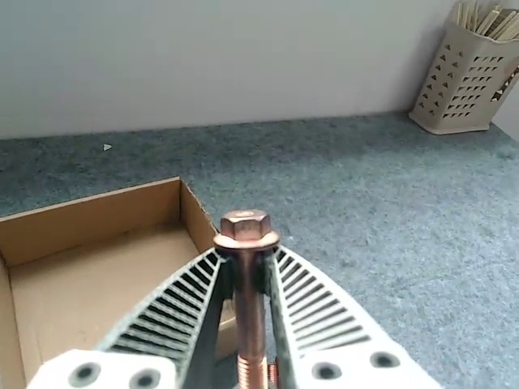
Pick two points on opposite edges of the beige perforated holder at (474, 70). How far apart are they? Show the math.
Physical size: about 15.6 cm
Opposite edges: (447, 133), (489, 38)
Size in the image = sqrt((489 - 447)^2 + (133 - 38)^2) = 104 px
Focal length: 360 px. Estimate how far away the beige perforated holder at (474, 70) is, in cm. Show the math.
Depth = focal length * physical size / size in the image = 360 * 15.6 / 104 = 54.0 cm
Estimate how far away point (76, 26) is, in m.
0.368
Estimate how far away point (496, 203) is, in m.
0.482
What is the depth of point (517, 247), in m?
0.421
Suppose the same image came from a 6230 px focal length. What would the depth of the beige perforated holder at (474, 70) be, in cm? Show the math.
Depth = focal length * physical size / size in the image = 6230 * 15.6 / 104 = 934.5 cm
